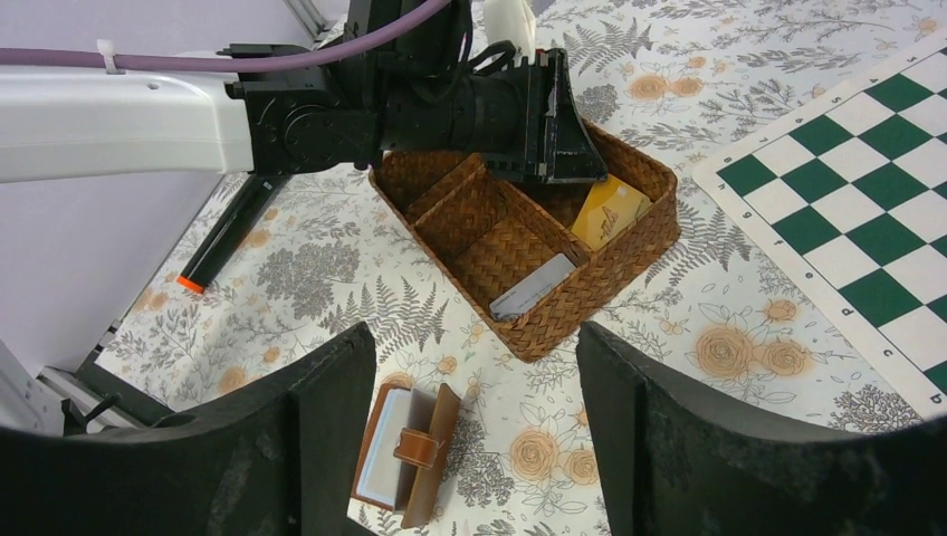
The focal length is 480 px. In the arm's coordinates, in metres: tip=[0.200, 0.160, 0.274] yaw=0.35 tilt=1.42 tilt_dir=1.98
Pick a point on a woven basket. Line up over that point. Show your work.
Woven basket: at (488, 223)
Spot straight below the gripper: (604, 468)
Gap right in the picture: about -0.085 m
Gap up in the picture: about 0.242 m
Picture right, in the arm's axes = (cos(yaw), sin(yaw)) = (cos(0.35), sin(0.35)) = (0.939, 0.343)
Picture up, in the arm's axes = (-sin(yaw), cos(yaw)) = (-0.343, 0.939)
Move = gap right * picture right + gap up * picture up = -0.085 * (0.939, 0.343) + 0.242 * (-0.343, 0.939) = (-0.163, 0.198) m
Target = tip + move = (0.200, 0.160) + (-0.163, 0.198) = (0.037, 0.358) m
Length of the move = sqrt((-0.163)^2 + 0.198^2) = 0.256 m
Lined up already (within 0.02 m)? 0.256 >= 0.02, so no
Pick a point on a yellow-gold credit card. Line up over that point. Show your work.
Yellow-gold credit card: at (617, 206)
Spot straight below the gripper: (604, 468)
Gap right in the picture: about 0.044 m
Gap up in the picture: about 0.214 m
Picture right, in the arm's axes = (cos(yaw), sin(yaw)) = (cos(0.35), sin(0.35)) = (0.939, 0.343)
Picture up, in the arm's axes = (-sin(yaw), cos(yaw)) = (-0.343, 0.939)
Move = gap right * picture right + gap up * picture up = 0.044 * (0.939, 0.343) + 0.214 * (-0.343, 0.939) = (-0.032, 0.216) m
Target = tip + move = (0.200, 0.160) + (-0.032, 0.216) = (0.168, 0.376) m
Length of the move = sqrt((-0.032)^2 + 0.216^2) = 0.218 m
Lined up already (within 0.02 m)? 0.218 >= 0.02, so no
